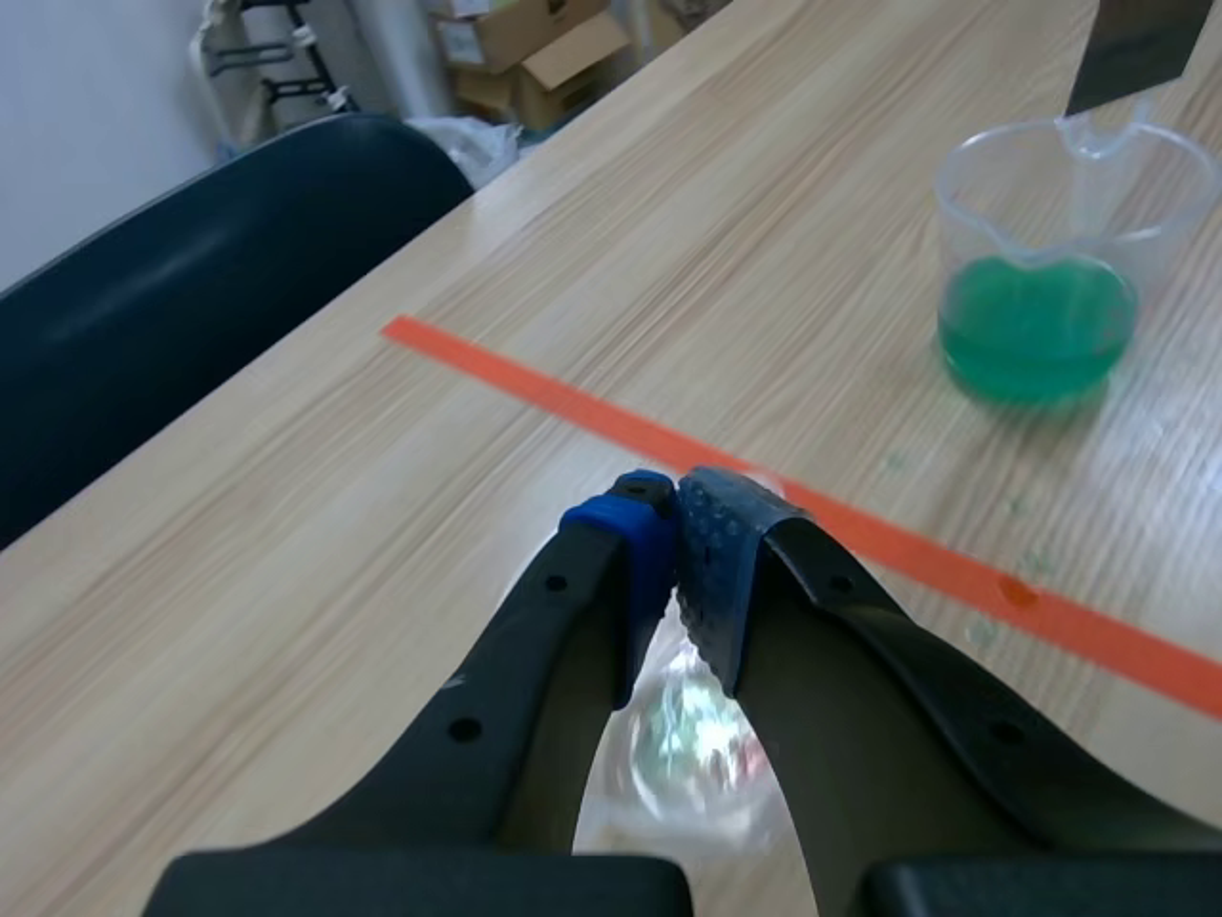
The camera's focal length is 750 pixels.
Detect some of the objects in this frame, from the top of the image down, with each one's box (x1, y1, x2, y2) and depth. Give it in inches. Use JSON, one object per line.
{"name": "cardboard box", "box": [454, 13, 630, 130], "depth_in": 85.4}
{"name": "black chair", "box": [0, 115, 472, 548], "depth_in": 17.9}
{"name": "clear plastic cup", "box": [936, 115, 1222, 403], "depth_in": 13.5}
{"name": "clear plastic bag", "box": [407, 117, 519, 189], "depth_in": 84.4}
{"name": "green liquid", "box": [939, 258, 1138, 403], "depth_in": 11.7}
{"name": "orange tape strip", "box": [384, 317, 1222, 718], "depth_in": 9.6}
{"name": "clear plastic bag", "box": [575, 602, 785, 860], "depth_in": 9.9}

